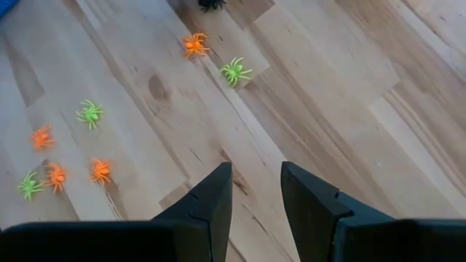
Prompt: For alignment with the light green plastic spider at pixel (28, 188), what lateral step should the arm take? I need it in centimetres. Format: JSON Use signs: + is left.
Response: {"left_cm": 25.7}

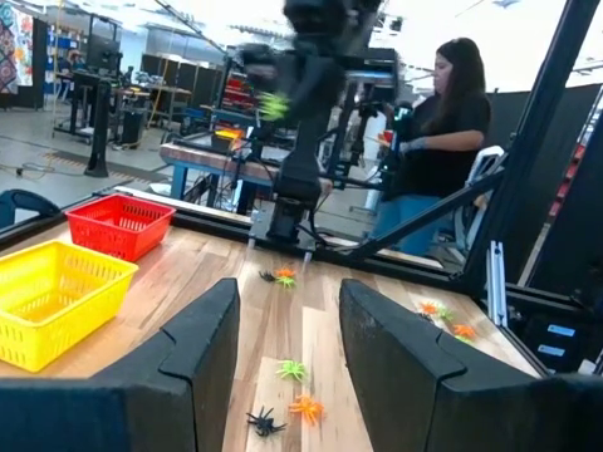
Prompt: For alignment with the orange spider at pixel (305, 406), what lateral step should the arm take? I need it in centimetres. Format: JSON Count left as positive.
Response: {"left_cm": -3.5}

